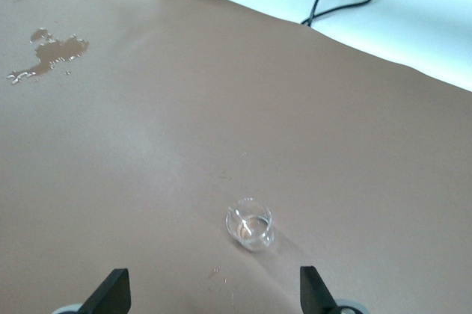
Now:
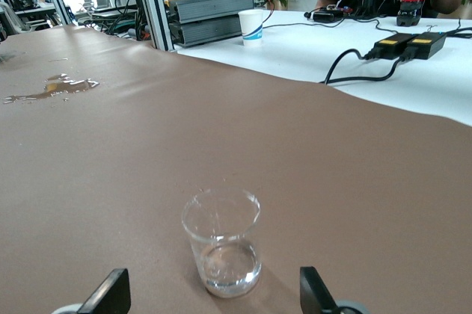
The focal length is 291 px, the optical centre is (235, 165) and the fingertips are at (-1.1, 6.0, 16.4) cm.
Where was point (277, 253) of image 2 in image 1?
[283, 218]
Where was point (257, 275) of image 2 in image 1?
[273, 235]
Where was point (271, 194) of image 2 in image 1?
[273, 170]
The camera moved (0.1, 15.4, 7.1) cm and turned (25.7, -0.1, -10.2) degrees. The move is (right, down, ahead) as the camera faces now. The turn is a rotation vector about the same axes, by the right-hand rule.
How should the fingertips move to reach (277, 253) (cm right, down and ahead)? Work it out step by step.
Match in image 1: (283, 218)
Lens distortion: small
Corrected for the turn = (283, 218) rotated by (-25.7, 0.1, 10.2) degrees = (268, 386)
Parallax in y = 386 - 253 = 133 px
Pixels from centre = 386 - 165 = 221 px
Depth = (focal length * move down - pixels from centre * move ahead) / parallax = (291 * 15.4 - 221 * 7.1) / 133 = (4481.4 - 1569.1) / 133 = 2912.3 / 133 = 21.9 cm
Right of the camera = (x - centre x) * depth / focal length = (277 - 235) * 21.9 / 291 = 3.2 cm
Down from the camera = (y - centre y) * depth / focal length = (253 - 165) * 21.9 / 291 = 6.6 cm
From the fingertips = (right, down, depth) - fingertips = (3.2, 6.6, 21.9) - (-1.1, 6.0, 16.4) = (4.3, 0.6, 5.5) cm
Is that point where the fingertips would close? no
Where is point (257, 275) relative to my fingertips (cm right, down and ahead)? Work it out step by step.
Match in image 1: (273, 235)
Lens distortion: small
Corrected for the turn = (273, 235) rotated by (-25.7, 0.1, 10.2) degrees = (253, 410)
Parallax in y = 410 - 275 = 135 px
Pixels from centre = 410 - 165 = 245 px
Depth = (focal length * move down - pixels from centre * move ahead) / parallax = (291 * 15.4 - 245 * 7.1) / 135 = (4481.4 - 1739.5) / 135 = 2741.9 / 135 = 20.3 cm
Right of the camera = (x - centre x) * depth / focal length = (257 - 235) * 20.3 / 291 = 1.5 cm
Down from the camera = (y - centre y) * depth / focal length = (275 - 165) * 20.3 / 291 = 7.7 cm
From the fingertips = (right, down, depth) - fingertips = (1.5, 7.7, 20.3) - (-1.1, 6.0, 16.4) = (2.6, 1.7, 3.9) cm
Is that point where the fingertips would close? no
